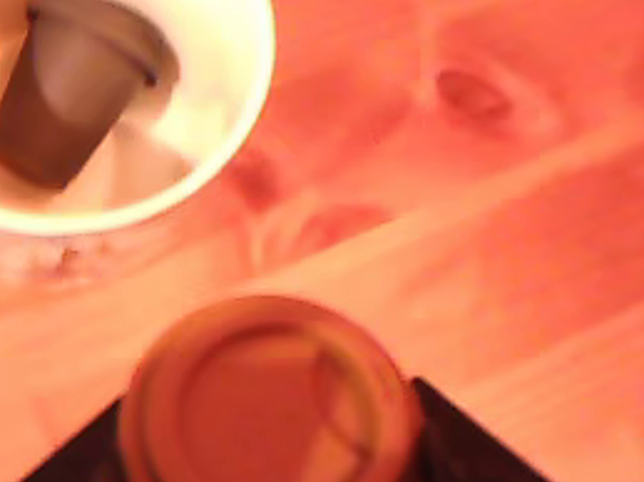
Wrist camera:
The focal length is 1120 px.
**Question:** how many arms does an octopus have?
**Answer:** An octopus has eight arms.

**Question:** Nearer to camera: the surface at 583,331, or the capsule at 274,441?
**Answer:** the capsule at 274,441

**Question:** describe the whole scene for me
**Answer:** A round orange-brown object sits at the bottom of the view between two dark gripper fingers, above a wooden surface. At the top left there's a pale round container with a brownish tapered object inside. The image is blurry and has a strong warm tint.

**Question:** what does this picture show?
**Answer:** A blurry, warm-tinted close-up of a round object between dark gripper fingers, with a pale open container nearby.

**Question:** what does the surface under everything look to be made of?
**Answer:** Wood, with visible grain and knots

